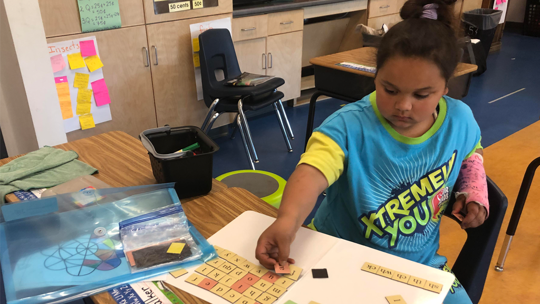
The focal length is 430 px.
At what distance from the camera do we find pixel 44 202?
87 centimetres

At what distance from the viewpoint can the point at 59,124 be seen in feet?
6.38

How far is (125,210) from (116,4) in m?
1.74

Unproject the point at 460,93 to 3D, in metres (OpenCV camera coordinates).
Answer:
(0.99, -0.31, 2.23)

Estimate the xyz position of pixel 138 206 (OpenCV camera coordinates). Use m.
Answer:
(-0.28, 0.12, 0.92)

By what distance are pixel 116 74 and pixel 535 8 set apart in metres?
5.93

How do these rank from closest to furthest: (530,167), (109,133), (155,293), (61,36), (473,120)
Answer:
1. (155,293)
2. (473,120)
3. (109,133)
4. (530,167)
5. (61,36)

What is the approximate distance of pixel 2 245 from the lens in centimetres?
78

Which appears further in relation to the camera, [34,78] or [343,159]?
[34,78]

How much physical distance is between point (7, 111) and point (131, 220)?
173 centimetres

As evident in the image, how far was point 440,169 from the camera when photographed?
967 millimetres

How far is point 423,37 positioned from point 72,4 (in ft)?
6.31

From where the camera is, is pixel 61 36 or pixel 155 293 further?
pixel 61 36

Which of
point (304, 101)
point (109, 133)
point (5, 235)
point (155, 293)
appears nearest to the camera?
point (155, 293)

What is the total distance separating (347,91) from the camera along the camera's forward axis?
7.07ft

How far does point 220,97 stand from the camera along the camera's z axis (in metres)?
2.59

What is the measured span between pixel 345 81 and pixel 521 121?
6.63 ft

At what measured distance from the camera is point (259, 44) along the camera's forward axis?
3.17 metres

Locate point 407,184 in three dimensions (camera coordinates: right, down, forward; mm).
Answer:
(306, 73, 950)

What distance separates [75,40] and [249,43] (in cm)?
126

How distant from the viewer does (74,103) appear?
2340mm

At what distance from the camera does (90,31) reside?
2.27m

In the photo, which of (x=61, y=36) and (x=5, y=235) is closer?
(x=5, y=235)
